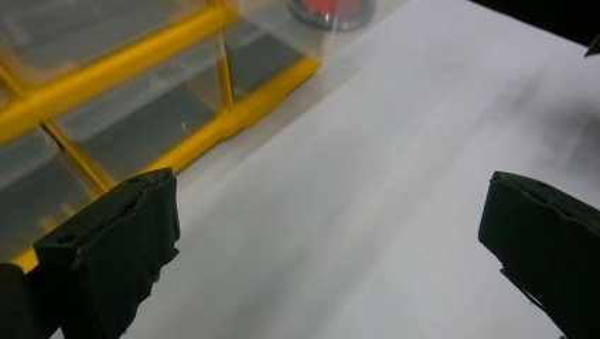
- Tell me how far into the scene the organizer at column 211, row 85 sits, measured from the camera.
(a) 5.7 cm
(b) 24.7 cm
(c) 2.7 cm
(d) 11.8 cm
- b
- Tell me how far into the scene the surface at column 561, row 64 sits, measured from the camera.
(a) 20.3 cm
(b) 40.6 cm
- b
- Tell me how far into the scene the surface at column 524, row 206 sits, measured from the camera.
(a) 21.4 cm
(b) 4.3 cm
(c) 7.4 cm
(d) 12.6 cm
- c
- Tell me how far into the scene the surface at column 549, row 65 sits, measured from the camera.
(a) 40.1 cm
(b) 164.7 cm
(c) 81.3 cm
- a
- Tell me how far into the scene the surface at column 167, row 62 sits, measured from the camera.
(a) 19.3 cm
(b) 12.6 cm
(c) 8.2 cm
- a
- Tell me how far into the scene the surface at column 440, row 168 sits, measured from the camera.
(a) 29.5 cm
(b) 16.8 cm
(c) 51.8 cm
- a
